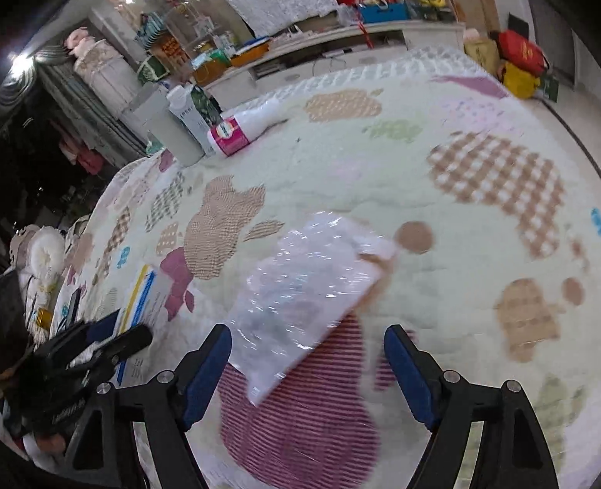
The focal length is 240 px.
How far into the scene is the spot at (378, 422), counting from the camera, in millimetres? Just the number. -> 91
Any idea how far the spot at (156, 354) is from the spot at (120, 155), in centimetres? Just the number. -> 254.1
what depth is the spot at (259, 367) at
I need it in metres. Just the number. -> 0.133
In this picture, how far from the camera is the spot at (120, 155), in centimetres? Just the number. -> 177.4
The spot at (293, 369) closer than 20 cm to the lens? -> Yes
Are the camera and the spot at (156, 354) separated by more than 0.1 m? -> Yes
